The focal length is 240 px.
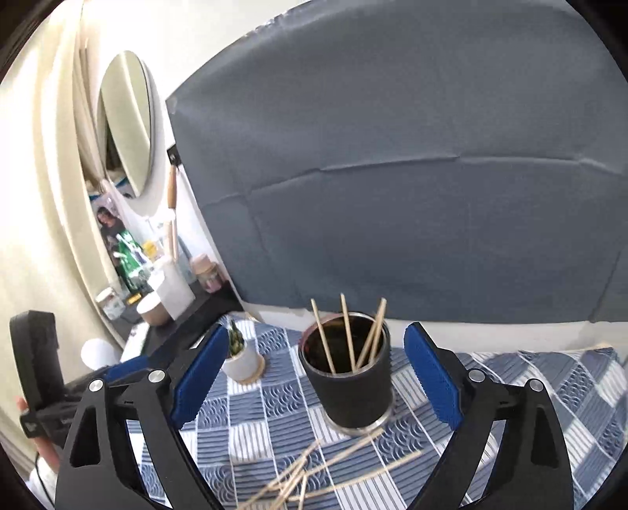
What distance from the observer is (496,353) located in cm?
31.1

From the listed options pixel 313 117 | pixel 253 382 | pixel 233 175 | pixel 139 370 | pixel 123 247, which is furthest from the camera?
pixel 123 247

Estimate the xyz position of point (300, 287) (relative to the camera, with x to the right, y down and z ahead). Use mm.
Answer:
(-28, 59, 545)

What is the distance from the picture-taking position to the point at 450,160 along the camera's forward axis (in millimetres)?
267

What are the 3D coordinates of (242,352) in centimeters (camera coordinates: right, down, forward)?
(-12.8, 16.4, 40.3)

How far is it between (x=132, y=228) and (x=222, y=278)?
0.624 m

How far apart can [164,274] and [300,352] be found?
47.7 centimetres

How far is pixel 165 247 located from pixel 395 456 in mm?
651

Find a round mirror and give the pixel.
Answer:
(128, 122)

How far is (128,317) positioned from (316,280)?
27.60 inches

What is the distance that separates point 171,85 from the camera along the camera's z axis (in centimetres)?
40.4

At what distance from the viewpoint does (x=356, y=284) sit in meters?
0.462

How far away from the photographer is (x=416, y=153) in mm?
286

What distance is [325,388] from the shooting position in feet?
0.794

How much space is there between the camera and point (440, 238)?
0.334 meters

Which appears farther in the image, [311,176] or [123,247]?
[123,247]

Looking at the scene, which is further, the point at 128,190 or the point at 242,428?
the point at 128,190

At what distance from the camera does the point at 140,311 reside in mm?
525
